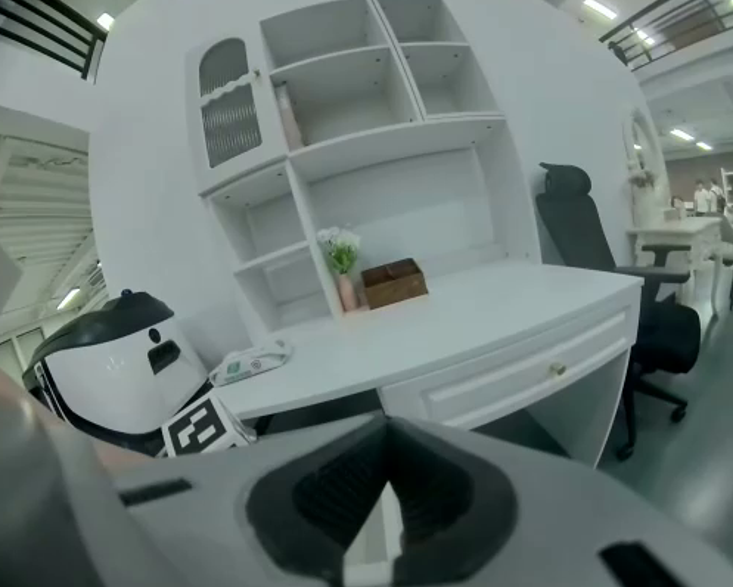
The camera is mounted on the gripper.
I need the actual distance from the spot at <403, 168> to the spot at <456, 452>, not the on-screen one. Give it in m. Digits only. 0.918
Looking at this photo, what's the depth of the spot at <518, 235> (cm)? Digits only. 69.3
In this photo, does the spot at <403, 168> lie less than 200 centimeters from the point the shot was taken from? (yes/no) Yes.
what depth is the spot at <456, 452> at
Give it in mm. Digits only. 63
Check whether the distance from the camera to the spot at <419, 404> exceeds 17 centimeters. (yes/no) Yes.
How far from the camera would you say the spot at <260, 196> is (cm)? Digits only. 74.8
